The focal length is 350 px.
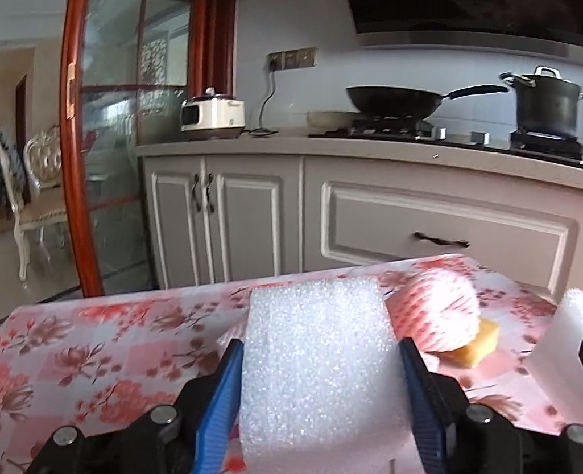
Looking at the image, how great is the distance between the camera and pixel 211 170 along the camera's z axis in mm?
1108

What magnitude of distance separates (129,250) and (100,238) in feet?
0.603

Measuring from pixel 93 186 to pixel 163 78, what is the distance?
0.623 metres

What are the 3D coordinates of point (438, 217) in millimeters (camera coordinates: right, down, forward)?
(328, -47, 737)

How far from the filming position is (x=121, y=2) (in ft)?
3.882

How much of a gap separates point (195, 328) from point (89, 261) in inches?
45.36

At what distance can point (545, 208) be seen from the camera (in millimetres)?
587

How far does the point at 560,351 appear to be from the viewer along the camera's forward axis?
140 mm

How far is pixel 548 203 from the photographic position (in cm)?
58.1

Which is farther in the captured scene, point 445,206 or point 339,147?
point 339,147

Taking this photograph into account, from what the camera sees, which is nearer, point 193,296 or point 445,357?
point 445,357

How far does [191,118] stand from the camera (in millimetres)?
1361

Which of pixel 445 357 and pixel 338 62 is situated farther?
pixel 338 62

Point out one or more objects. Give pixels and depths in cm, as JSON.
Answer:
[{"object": "broad white foam block", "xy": [320, 375], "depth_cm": 10.2}, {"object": "floral tabletop", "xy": [86, 399], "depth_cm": 27.1}]

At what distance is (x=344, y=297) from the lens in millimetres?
129

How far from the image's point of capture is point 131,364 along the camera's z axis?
33.0 cm

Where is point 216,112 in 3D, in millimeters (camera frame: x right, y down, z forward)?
(-316, -516, 1370)

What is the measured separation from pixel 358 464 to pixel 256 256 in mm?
1009
